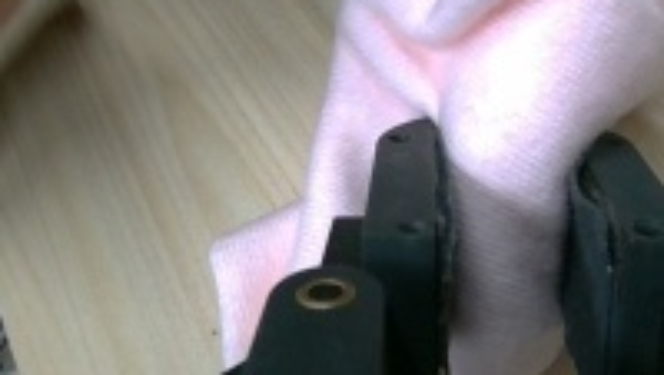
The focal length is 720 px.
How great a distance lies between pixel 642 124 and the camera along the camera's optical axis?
0.109 metres

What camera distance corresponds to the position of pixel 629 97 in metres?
0.082

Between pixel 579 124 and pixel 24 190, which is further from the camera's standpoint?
pixel 24 190

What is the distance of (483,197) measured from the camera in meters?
0.085

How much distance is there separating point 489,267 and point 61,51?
15.2 cm

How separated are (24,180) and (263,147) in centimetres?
7.5

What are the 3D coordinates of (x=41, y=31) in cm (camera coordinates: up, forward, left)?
(4.3, 20.7, 7.8)

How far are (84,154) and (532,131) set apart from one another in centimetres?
13.1

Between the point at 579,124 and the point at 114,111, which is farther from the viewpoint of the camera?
the point at 114,111

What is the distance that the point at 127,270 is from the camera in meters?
0.165

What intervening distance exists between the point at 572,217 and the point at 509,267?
0.034 ft

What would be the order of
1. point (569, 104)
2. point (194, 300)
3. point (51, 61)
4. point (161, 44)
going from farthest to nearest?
point (51, 61), point (161, 44), point (194, 300), point (569, 104)

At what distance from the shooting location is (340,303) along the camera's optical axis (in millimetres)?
67

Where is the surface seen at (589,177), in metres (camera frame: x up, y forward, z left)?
(0.001, 0.080, -0.030)

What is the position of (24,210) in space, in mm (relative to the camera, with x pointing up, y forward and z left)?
(-5, 190, 74)

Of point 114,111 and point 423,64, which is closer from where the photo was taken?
point 423,64

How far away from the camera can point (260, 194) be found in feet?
0.490

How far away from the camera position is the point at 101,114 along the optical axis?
18.4 centimetres

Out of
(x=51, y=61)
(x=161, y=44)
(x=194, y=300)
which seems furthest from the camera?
(x=51, y=61)

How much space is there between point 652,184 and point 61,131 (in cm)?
15.5

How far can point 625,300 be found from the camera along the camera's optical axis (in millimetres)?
67

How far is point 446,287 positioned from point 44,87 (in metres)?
0.155

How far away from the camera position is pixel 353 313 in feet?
0.215
